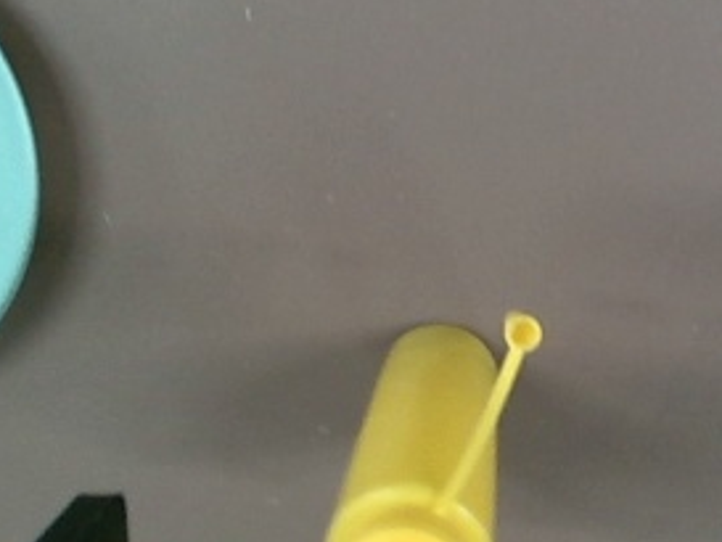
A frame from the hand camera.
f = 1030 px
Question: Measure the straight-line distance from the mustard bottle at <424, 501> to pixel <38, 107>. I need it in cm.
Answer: approx. 23.2 centimetres

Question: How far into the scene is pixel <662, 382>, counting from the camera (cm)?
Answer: approx. 42.3 centimetres

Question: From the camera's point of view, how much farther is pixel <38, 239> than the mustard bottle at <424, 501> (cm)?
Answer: approx. 14.0 centimetres

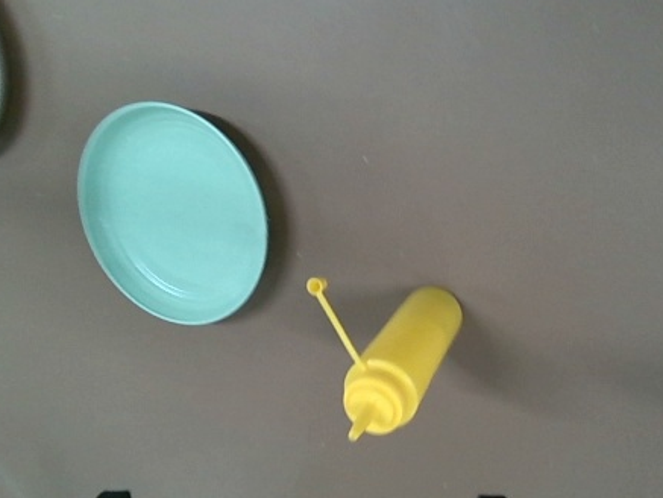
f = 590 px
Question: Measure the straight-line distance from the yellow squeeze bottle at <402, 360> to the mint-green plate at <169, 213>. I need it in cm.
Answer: approx. 28.6 centimetres

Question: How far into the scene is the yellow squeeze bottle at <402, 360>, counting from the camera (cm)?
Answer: approx. 35.6 centimetres

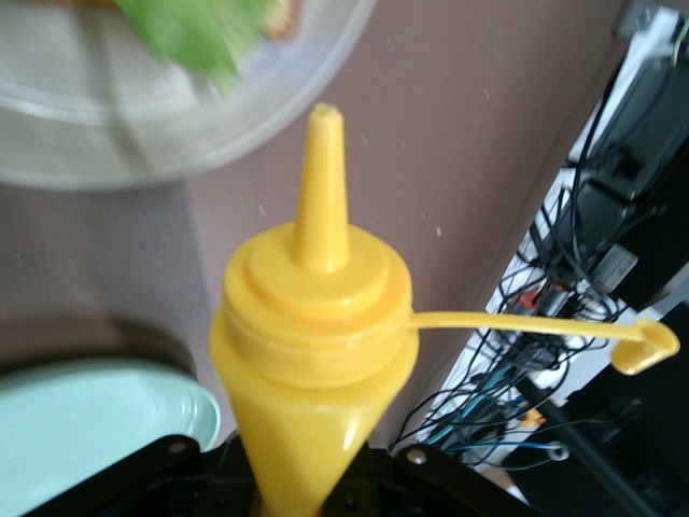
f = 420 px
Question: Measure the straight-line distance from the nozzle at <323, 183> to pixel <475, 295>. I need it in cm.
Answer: approx. 45.2 centimetres

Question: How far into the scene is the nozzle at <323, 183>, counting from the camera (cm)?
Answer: approx. 8.2 centimetres

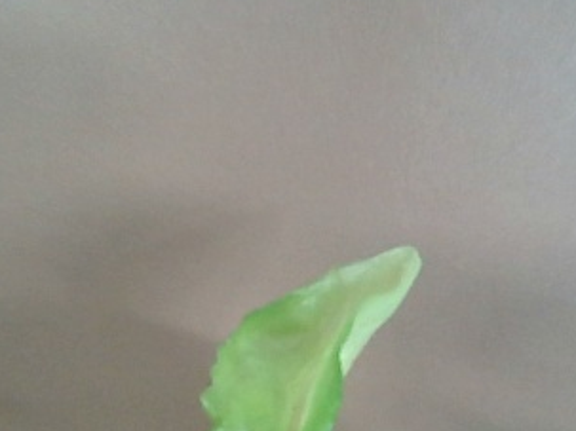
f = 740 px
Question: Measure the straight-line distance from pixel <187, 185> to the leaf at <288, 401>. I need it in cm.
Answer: approx. 8.8 centimetres

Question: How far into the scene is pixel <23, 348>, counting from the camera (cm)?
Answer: approx. 24.1 centimetres

